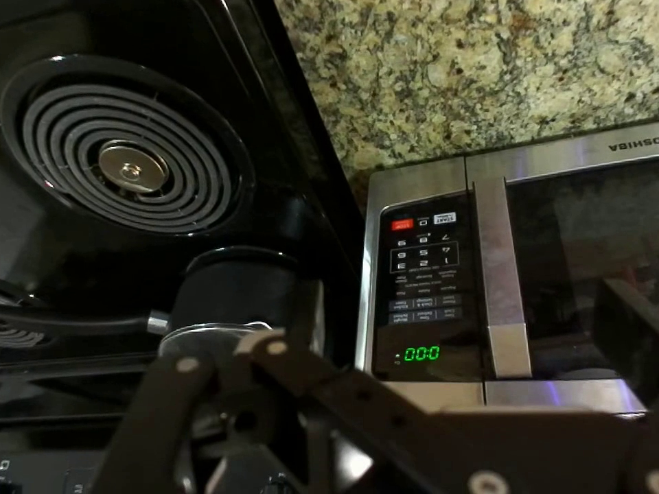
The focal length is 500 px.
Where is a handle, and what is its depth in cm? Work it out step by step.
Location: (503, 267)
Opposite edges: (482, 281), (518, 276)
Size in the image = sqrt((518 - 482)^2 + (281 - 276)^2) = 36 px
Real size: about 2.8 cm
Depth = focal length * real size / size in the image = 500 * 2.8 / 36 = 38.9 cm
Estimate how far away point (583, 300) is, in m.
0.373
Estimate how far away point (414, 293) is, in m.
0.421
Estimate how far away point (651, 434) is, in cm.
7.9
